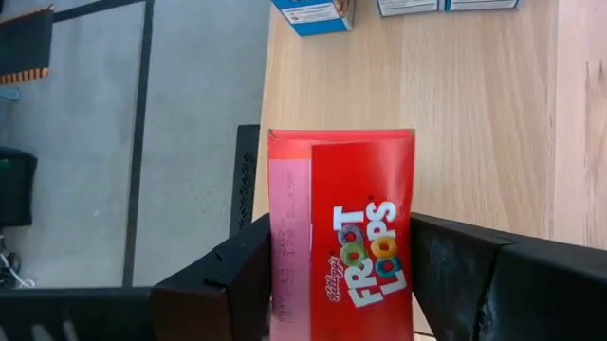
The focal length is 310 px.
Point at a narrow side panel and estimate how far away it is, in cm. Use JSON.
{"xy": [285, 270], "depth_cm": 8.5}
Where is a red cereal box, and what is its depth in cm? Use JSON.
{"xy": [341, 218], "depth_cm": 8.3}
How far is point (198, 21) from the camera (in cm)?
156.3
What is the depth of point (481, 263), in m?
0.061
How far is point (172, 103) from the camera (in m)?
1.588
